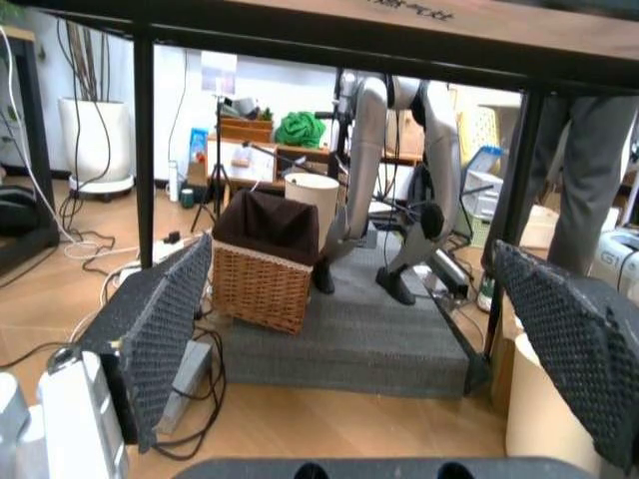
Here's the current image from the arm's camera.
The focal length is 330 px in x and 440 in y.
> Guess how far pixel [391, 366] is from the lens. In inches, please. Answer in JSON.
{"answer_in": 39.3}
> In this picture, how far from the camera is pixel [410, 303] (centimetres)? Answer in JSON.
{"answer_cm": 124.4}
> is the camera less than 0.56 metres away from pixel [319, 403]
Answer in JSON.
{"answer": false}
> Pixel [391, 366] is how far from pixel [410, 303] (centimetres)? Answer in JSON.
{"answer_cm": 29.8}
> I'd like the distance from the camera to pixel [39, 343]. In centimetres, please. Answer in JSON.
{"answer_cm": 102.9}
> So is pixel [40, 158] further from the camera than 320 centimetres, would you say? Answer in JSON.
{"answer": false}
